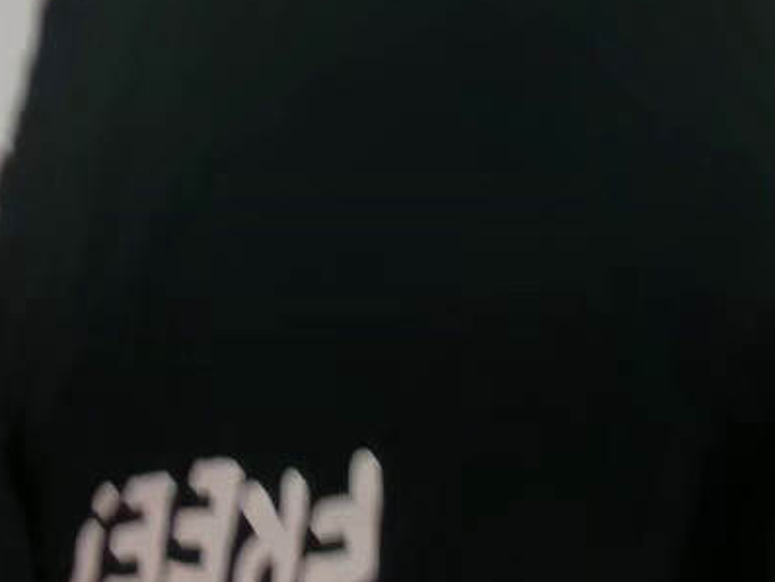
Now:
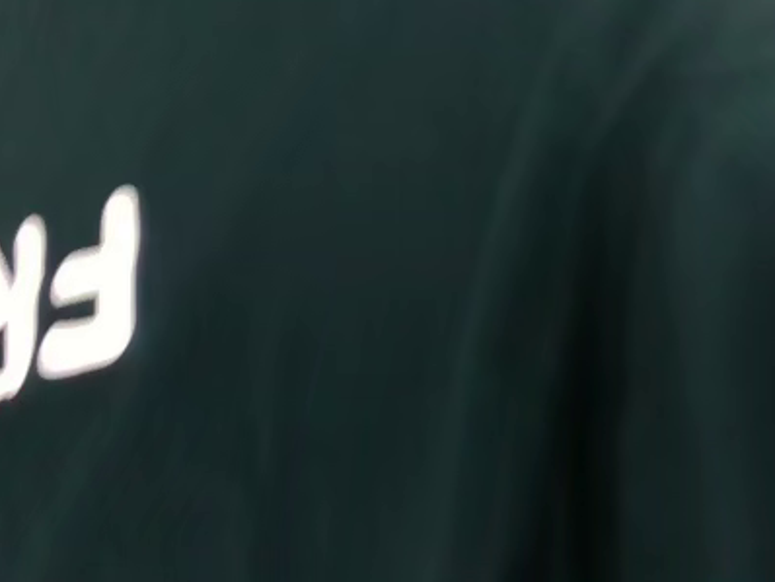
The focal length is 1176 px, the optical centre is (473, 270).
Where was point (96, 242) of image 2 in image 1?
[344, 491]
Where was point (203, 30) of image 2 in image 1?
[427, 324]
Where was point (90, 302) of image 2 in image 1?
[341, 541]
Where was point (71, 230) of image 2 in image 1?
[322, 478]
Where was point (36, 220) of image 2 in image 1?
[293, 473]
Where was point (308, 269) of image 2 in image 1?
[512, 523]
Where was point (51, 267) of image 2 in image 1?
[308, 510]
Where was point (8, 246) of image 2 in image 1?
[273, 491]
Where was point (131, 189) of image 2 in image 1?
[368, 452]
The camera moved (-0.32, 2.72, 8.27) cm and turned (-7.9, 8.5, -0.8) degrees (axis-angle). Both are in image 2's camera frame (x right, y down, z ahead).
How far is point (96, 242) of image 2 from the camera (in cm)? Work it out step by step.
Match in image 1: (344, 491)
Lens distortion: small
Corrected for the turn = (344, 491) rotated by (7.9, -8.5, 0.8) degrees = (165, 327)
Shift in y = 327 - 242 = 85 px
Pixels from centre = 327 - 270 = 57 px
Depth = (focal length × move down - pixels from centre × move ahead) / shift = (1176 × 2.72 - 57 × 8.27) / 85 = (3198.72 - 471.39) / 85 = 2727.33 / 85 = 32.1 cm
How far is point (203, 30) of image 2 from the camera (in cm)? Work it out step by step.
Match in image 1: (427, 324)
Lens distortion: small
Corrected for the turn = (427, 324) rotated by (7.9, -8.5, 0.8) degrees = (250, 159)
Shift in y = 159 - 30 = 129 px
Pixels from centre = 159 - 270 = -111 px
Depth = (focal length × move down - pixels from centre × move ahead) / shift = (1176 × 2.72 - (-111) × 8.27) / 129 = (3198.72 - (-917.97)) / 129 = 4116.69 / 129 = 31.9 cm
